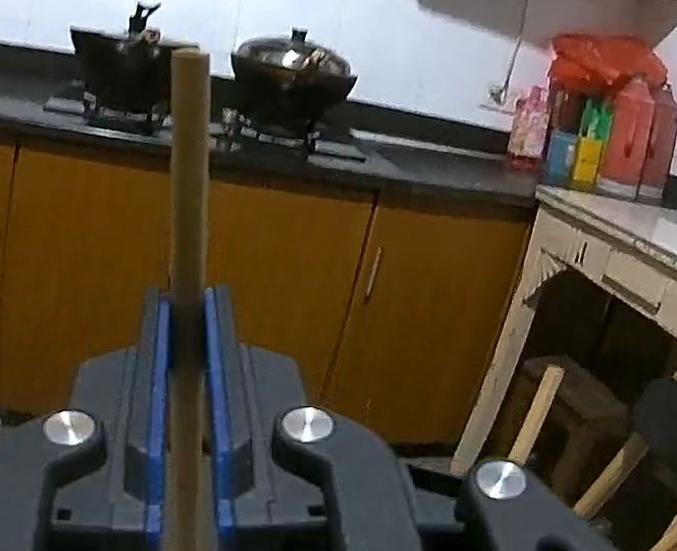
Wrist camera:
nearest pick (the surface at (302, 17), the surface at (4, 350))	surface at (4, 350)
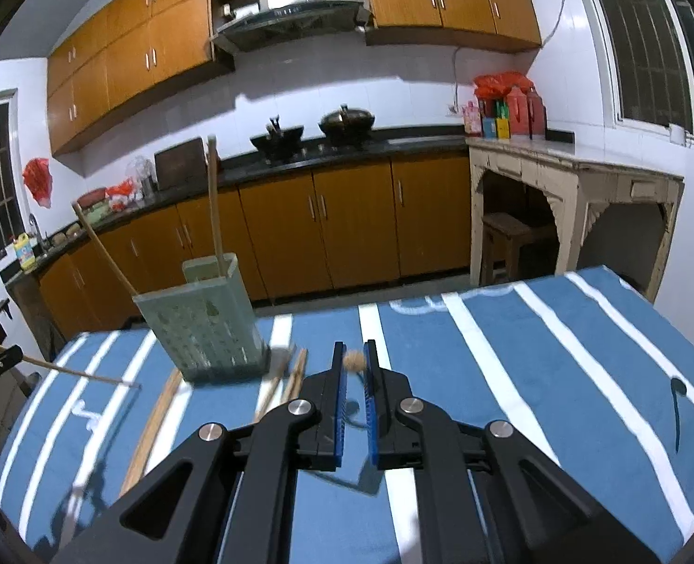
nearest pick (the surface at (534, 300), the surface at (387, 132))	surface at (534, 300)
